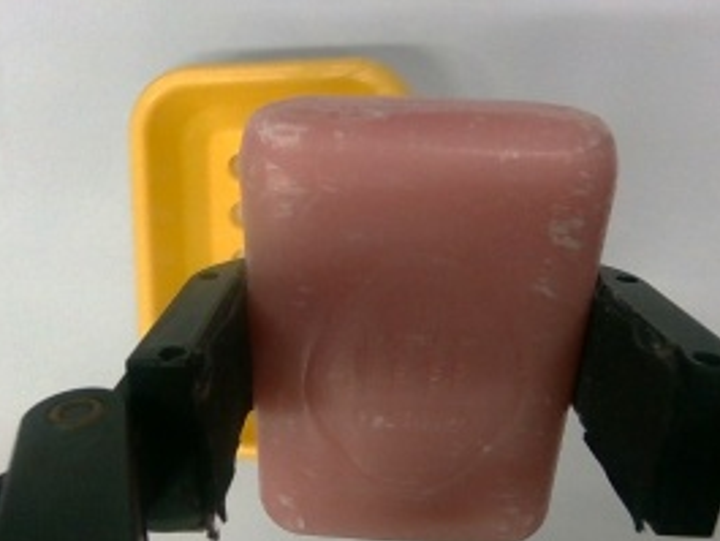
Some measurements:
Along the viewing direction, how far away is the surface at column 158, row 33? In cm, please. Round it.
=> 22
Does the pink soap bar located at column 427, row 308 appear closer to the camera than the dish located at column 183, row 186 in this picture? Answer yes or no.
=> yes
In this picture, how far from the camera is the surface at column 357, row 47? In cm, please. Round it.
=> 21
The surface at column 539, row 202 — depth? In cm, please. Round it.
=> 7
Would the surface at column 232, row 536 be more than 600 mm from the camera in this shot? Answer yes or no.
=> no
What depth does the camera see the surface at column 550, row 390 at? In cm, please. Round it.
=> 8
